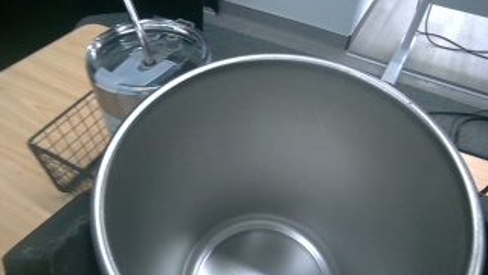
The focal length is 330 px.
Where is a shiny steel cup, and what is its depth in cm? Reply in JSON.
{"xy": [288, 219], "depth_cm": 11.6}
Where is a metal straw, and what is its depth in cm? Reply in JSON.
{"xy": [148, 60], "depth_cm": 23.5}
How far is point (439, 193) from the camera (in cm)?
7.6
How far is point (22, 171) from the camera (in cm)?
36.9
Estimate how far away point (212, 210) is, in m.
0.11
